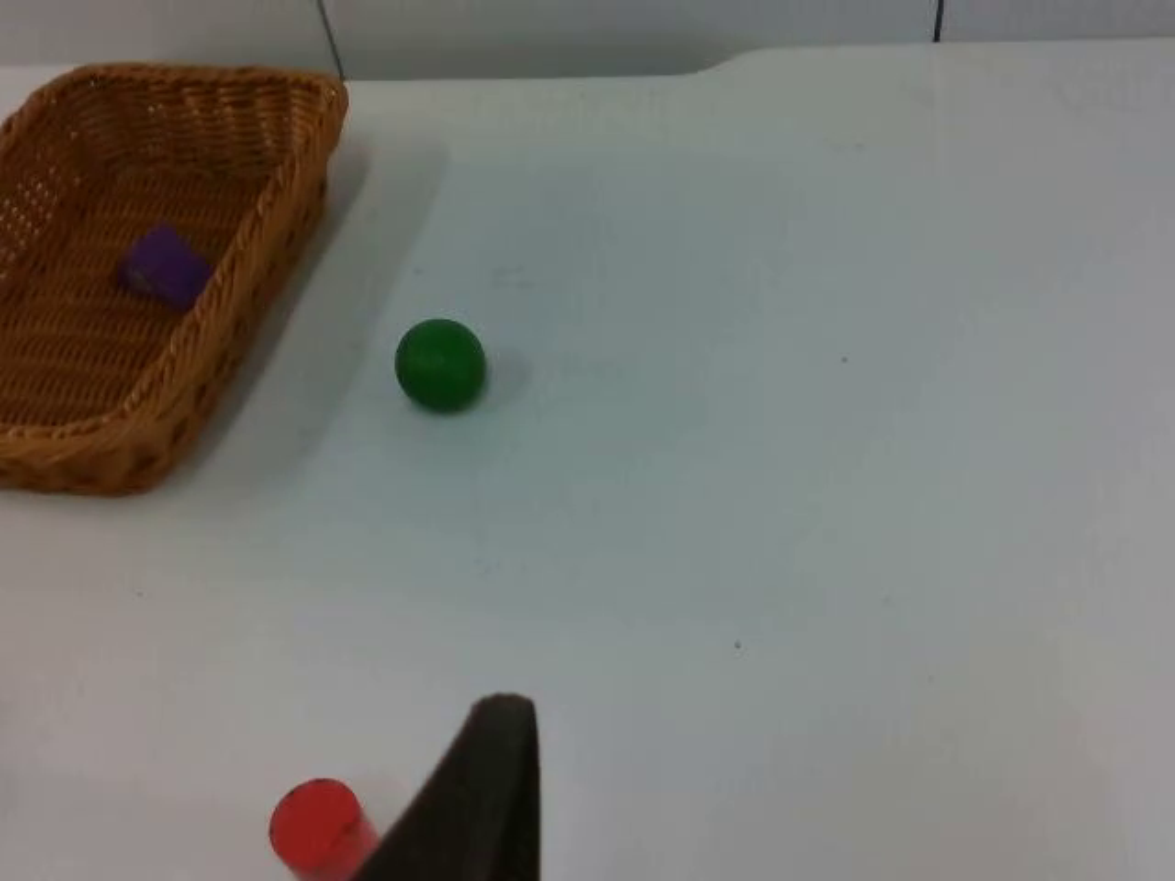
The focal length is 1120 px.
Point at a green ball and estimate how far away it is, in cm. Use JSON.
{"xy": [441, 364], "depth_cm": 52.4}
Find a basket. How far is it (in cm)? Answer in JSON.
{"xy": [278, 223], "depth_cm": 57.6}
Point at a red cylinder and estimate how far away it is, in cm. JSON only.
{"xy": [318, 826], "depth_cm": 35.7}
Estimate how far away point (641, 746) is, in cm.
42.4
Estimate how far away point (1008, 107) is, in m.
0.661
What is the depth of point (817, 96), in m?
0.689
